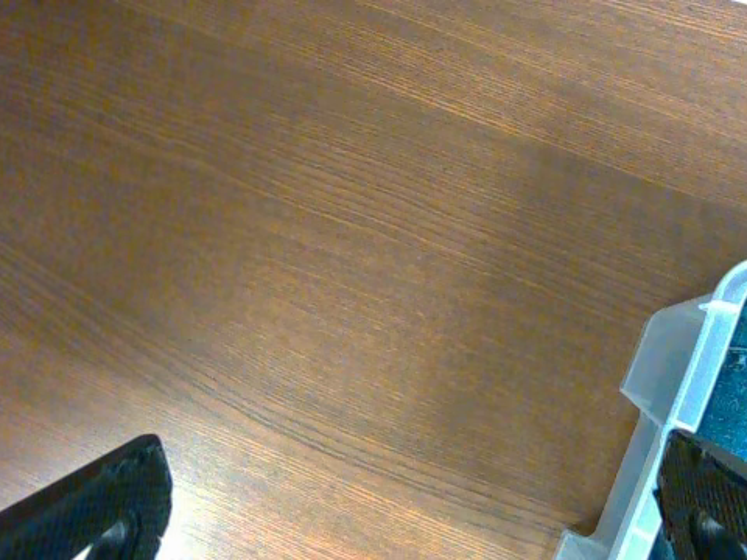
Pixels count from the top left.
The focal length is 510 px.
For this image, determine the depth of the container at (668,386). In centimeters, please.
=> 24 cm
which way to nudge the arm for the container, left or right
=> right
